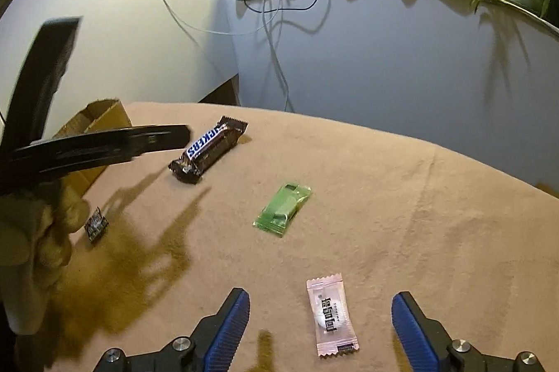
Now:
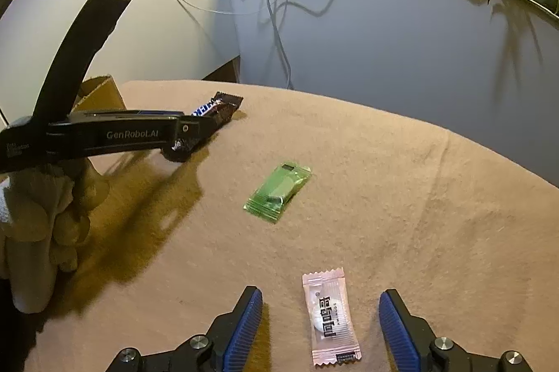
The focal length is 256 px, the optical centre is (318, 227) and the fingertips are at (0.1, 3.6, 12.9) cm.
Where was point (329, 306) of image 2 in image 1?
[330, 306]
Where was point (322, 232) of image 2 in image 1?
[322, 243]
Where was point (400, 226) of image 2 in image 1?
[389, 235]
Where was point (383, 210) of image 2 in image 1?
[375, 223]
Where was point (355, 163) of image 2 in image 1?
[350, 181]
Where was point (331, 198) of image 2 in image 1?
[329, 213]
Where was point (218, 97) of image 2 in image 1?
[223, 122]
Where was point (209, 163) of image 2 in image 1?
[219, 185]
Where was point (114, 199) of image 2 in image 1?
[132, 218]
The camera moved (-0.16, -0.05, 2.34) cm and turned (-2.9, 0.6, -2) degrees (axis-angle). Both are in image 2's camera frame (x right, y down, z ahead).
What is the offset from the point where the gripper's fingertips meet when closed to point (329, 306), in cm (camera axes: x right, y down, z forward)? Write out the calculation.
Match in image 1: (330, 306)
Lens distortion: small
Corrected for the turn = (330, 306) rotated by (2.9, -0.6, 2) degrees = (325, 292)
Shift in y = 292 - 306 = -14 px
Pixels from centre = 292 - 227 = 65 px
Depth = (focal length · move down - pixels from centre · move ahead) / shift = (256 · (-0.05) - 65 · 2.34) / (-14) = (-12.8 - 152.1) / (-14) = -164.9 / (-14) = 11.8 cm
Right of the camera ≈ 0.5 cm
Down from the camera ≈ 3.8 cm
Offset = (right, down, depth) - fingertips = (0.5, 3.8, 11.8) - (0.1, 3.6, 12.9) = (0.4, 0.2, -1.1) cm
Between the fingers? yes
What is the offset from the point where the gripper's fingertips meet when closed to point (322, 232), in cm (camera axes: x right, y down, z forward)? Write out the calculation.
Match in image 1: (322, 243)
Lens distortion: small
Corrected for the turn = (322, 243) rotated by (2.9, -0.6, 2) degrees = (319, 230)
Shift in x = 319 - 322 = -3 px, too small to triangulate
Depth by eye ≈ 14.6 cm
Right of the camera = (x - centre x) · depth / focal length = (322 - 318) · 14.6 / 256 = 0.2 cm
Down from the camera = (y - centre y) · depth / focal length = (232 - 227) · 14.6 / 256 = 0.3 cm
Offset = (right, down, depth) - fingertips = (0.2, 0.3, 14.6) - (0.1, 3.6, 12.9) = (0.1, -3.3, 1.7) cm
Between the fingers? no
